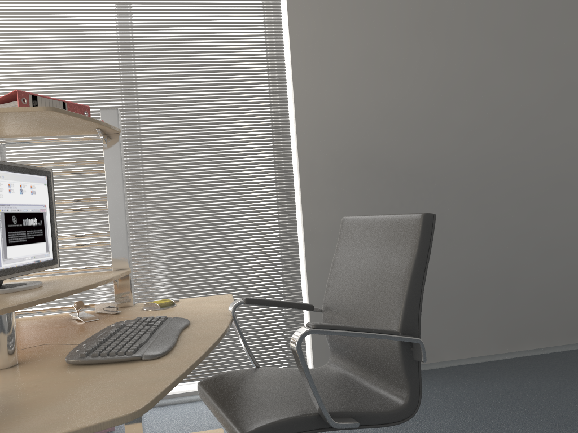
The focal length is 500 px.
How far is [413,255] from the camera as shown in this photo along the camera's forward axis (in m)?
1.47

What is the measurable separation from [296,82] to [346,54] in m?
0.38

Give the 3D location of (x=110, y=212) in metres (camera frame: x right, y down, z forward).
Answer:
(-0.74, -0.02, 2.09)

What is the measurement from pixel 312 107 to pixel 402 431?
1.90m

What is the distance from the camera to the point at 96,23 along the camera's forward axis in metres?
2.96

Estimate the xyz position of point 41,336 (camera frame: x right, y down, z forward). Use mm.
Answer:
(-810, 392, 1637)

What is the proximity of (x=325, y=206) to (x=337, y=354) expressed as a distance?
56.4 inches

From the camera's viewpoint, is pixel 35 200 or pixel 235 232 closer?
pixel 35 200

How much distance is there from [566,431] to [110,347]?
2.06 meters

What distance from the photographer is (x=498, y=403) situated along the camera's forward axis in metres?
2.62

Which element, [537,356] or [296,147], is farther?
[537,356]

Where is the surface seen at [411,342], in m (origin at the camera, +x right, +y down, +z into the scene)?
(0.35, 0.37, 1.45)

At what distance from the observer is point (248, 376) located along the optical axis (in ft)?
5.41

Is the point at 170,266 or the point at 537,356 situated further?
the point at 537,356

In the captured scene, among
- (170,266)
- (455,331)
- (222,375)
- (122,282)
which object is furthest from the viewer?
(455,331)

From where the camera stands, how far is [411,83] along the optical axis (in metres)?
3.24

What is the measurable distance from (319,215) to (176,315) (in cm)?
148

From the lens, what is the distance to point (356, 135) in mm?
3172

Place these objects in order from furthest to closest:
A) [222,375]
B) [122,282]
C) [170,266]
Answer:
[170,266] > [122,282] > [222,375]

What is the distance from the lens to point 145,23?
301 centimetres

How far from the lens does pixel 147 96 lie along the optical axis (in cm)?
301

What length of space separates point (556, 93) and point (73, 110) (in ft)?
10.2

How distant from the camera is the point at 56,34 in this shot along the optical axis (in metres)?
2.92
